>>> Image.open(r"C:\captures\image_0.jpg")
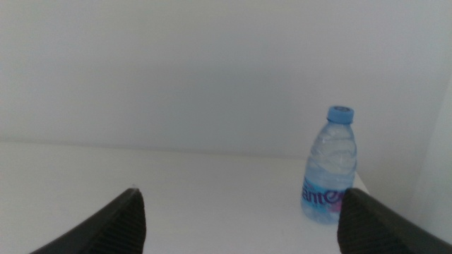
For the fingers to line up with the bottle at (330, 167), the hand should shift 5 inches to the right.
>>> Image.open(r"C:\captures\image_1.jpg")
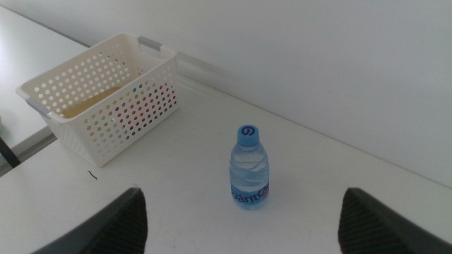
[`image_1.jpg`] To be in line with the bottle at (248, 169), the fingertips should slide 1 inch to the right.
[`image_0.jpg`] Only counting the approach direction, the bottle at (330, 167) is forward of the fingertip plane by 11 inches.
